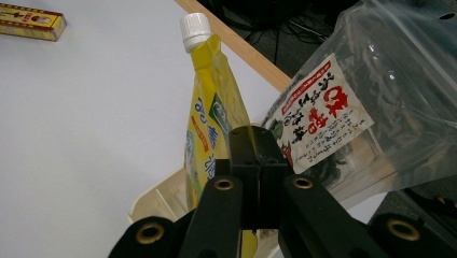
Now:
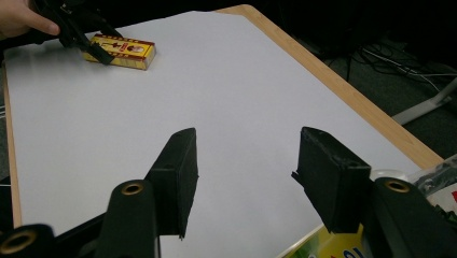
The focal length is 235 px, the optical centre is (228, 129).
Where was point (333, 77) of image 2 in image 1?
[239, 42]
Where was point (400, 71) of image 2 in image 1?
[320, 40]
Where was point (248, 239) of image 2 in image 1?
[159, 171]
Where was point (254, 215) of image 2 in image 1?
[165, 154]
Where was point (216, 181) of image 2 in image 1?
[131, 132]
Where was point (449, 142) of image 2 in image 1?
hidden
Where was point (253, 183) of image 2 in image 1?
[164, 130]
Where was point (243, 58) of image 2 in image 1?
[156, 27]
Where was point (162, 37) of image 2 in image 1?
[71, 8]
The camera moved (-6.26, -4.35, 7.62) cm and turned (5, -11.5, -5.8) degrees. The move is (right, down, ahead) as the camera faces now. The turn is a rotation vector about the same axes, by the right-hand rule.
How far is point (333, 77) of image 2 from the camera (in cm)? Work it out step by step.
Same point in image 1: (239, 42)
Lens distortion: small
Corrected for the turn = (239, 42) rotated by (-5, 11.5, 5.8) degrees = (294, 66)
Parallax in x = 294 − 333 = -39 px
Pixels from centre = 294 − 228 = 66 px
Depth = (focal length × move right − pixels from centre × move ahead) / parallax = (235 × (-6.26) − 66 × 7.62) / (-39) = (-1471.1 − 502.92) / (-39) = -1974.02 / (-39) = 50.6 cm
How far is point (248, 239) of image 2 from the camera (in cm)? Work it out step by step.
Same point in image 1: (159, 171)
Lens distortion: small
Corrected for the turn = (159, 171) rotated by (-5, 11.5, 5.8) degrees = (202, 186)
Parallax in y = 186 − 239 = -53 px
Pixels from centre = 186 − 129 = 57 px
Depth = (focal length × move down − pixels from centre × move ahead) / parallax = (235 × (-4.35) − 57 × 7.62) / (-53) = (-1022.25 − 434.34) / (-53) = -1456.59 / (-53) = 27.5 cm
